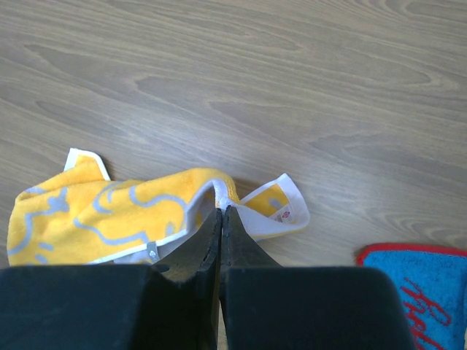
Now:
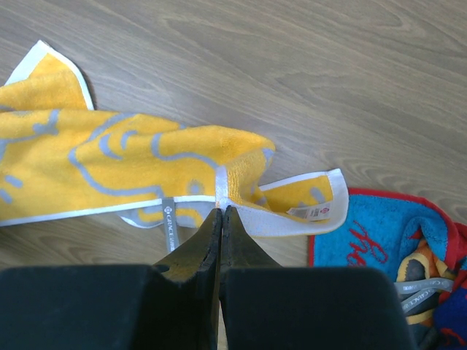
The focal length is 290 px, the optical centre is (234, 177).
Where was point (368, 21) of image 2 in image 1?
[394, 81]
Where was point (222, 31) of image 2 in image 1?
[257, 107]
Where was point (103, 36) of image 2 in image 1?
[159, 121]
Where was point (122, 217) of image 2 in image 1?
hidden
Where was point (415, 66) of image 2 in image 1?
[452, 118]
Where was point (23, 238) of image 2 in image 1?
hidden
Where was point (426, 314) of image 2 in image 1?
out of view
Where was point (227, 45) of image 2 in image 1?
[262, 118]
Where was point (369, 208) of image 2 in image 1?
[420, 264]
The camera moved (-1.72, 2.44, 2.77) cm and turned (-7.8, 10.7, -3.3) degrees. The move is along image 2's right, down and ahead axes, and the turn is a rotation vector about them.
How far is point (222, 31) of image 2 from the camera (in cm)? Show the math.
In image 1: (257, 107)
Lens distortion: small
Corrected for the turn = (257, 107) rotated by (7.8, -10.7, 3.3) degrees = (208, 63)
Shift in y = 63 - 31 = 32 px
Pixels from centre = 63 - 177 = -114 px
Depth = (focal length * move down - pixels from centre * move ahead) / shift = (290 * 2.44 - (-114) * 2.77) / 32 = (707.6 - (-315.78)) / 32 = 1023.38 / 32 = 32.0 cm
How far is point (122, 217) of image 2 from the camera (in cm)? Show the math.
In image 1: hidden, so can't triangulate
Estimated depth ≈ 32.5 cm
